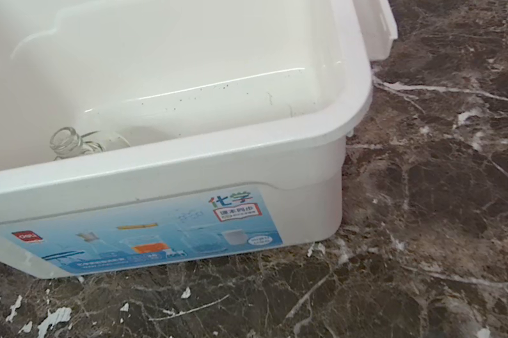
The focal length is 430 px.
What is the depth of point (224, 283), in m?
0.346
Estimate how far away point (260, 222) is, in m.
0.303
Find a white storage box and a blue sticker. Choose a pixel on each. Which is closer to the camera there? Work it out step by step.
White storage box: pixel (189, 32), depth ≈ 42.4 cm
Blue sticker: pixel (215, 223), depth ≈ 29.8 cm
Depths: 29.8 < 42.4
Answer: blue sticker
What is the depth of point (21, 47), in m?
0.416
